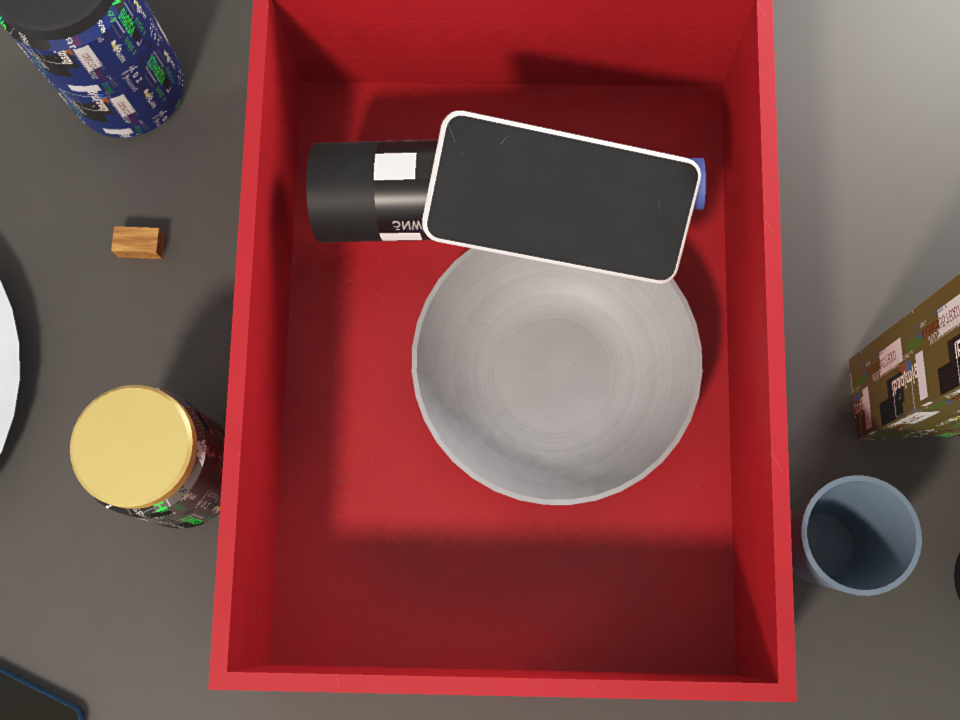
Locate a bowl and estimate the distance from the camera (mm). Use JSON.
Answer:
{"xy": [554, 375], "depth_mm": 769}

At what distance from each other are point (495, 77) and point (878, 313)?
294mm

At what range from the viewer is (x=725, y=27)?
0.73m

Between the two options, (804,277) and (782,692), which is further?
(804,277)

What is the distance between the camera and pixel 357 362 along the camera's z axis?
2.551 feet

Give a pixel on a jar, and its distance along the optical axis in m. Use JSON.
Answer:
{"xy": [150, 456], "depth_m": 0.651}

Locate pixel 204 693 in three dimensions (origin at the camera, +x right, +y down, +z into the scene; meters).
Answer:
(-0.168, 0.203, 0.738)

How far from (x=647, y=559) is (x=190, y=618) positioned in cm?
28.4

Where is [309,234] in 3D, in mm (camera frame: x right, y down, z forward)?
(-112, -82, 797)

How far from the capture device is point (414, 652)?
73.8cm

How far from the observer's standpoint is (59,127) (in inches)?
32.27

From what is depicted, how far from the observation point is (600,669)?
73.4cm

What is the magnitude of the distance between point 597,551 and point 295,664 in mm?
197

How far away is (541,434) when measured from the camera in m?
0.76

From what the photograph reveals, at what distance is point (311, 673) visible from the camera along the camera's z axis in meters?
0.62

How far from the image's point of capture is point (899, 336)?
67.6 cm

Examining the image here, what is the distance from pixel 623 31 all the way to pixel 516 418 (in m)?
0.25

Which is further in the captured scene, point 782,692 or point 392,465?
point 392,465

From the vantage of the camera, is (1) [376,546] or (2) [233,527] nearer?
(2) [233,527]
